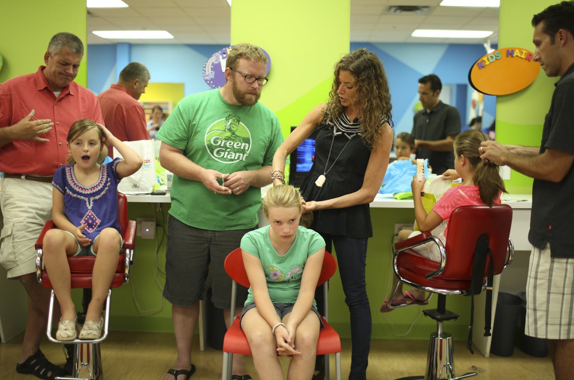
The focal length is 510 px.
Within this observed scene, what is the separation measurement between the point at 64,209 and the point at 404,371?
6.57 feet

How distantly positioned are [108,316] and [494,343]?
231 centimetres

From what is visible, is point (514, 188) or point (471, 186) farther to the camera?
point (514, 188)

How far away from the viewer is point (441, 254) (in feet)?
7.03

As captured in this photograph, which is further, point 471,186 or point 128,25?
point 128,25

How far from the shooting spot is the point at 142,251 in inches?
135

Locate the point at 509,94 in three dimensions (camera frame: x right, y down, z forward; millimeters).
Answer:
(1508, -648, 3429)

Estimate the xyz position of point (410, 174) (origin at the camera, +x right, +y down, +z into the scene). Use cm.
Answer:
(80, -10, 329)

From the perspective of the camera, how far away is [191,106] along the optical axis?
2492mm

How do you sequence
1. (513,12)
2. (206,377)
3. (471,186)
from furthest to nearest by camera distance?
(513,12) → (206,377) → (471,186)

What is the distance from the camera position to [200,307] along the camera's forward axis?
3104 mm

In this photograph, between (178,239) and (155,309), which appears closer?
(178,239)

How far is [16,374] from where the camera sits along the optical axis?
2727mm

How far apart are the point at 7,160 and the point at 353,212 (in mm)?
1771

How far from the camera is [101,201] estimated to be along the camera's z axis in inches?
95.5

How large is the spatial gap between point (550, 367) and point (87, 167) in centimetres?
279

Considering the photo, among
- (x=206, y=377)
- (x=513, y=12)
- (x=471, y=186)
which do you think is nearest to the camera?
(x=471, y=186)

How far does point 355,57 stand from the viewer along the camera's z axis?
220 centimetres

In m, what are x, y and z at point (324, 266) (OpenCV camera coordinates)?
(0.16, 0.33, 2.16)

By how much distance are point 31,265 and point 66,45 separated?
112 centimetres

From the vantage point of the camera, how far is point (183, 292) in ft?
8.43

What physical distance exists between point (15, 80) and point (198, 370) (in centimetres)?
183

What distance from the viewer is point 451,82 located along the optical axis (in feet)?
12.1
